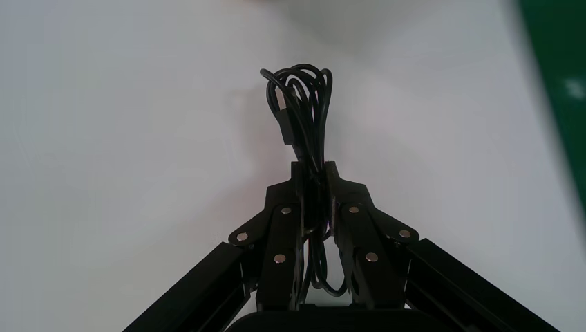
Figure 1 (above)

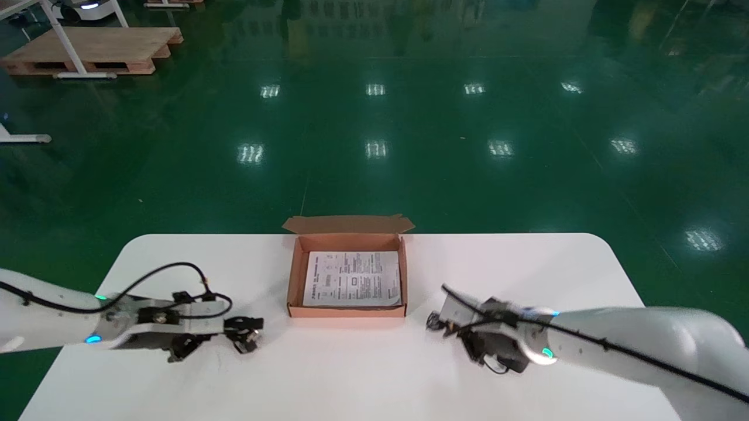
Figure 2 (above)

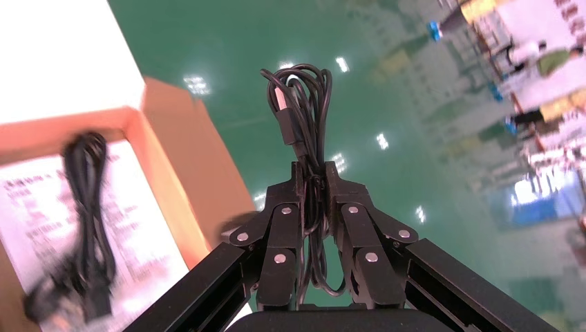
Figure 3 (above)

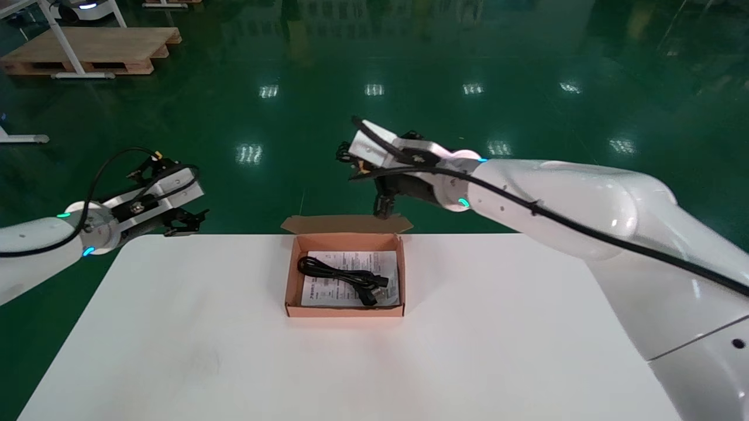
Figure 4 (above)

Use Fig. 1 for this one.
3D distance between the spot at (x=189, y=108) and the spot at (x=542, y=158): 36 cm
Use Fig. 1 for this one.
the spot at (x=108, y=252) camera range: 17 cm
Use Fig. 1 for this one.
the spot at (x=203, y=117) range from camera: 19 cm
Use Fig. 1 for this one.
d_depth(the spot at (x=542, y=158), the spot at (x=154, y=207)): 15 cm
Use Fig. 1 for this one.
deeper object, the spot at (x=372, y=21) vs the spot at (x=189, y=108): the spot at (x=372, y=21)
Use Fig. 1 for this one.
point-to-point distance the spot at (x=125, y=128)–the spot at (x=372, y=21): 20 cm
